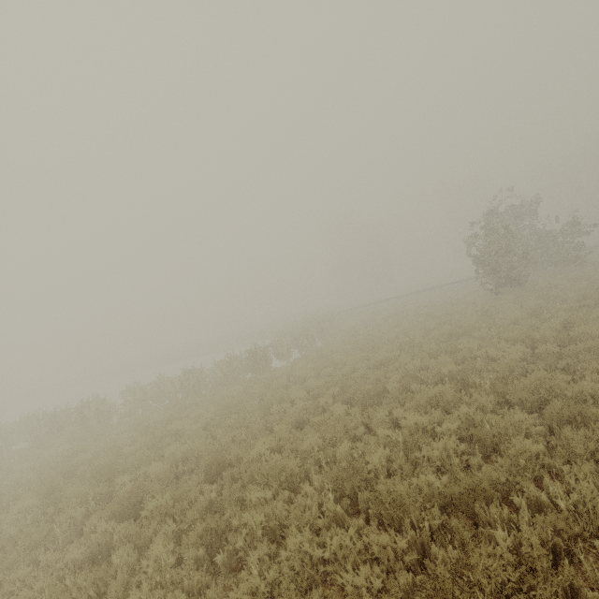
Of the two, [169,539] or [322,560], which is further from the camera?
[169,539]

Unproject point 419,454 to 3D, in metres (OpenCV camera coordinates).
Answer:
(2.32, 2.98, 5.77)

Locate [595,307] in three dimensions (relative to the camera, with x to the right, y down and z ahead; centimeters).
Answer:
(1182, 32, 1195)

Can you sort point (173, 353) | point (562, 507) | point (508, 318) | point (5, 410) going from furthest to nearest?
point (173, 353), point (5, 410), point (508, 318), point (562, 507)

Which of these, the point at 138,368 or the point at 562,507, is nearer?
the point at 562,507

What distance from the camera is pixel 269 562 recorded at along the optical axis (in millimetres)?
4266

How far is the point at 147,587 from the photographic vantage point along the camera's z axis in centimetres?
456

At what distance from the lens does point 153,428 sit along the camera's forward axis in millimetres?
12555

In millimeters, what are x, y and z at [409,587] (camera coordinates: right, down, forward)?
(1325, 3468, 3609)

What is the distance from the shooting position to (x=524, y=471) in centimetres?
475

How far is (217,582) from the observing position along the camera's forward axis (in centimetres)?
441

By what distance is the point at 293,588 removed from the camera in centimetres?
375

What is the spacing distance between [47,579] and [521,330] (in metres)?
14.7

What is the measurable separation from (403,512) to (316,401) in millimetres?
6187

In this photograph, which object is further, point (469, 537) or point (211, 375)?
point (211, 375)

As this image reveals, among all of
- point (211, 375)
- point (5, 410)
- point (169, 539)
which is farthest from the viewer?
point (5, 410)

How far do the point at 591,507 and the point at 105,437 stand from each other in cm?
1540

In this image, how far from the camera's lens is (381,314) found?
27.2 m

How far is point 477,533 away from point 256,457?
15.9 feet

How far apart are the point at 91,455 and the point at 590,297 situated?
20685 millimetres
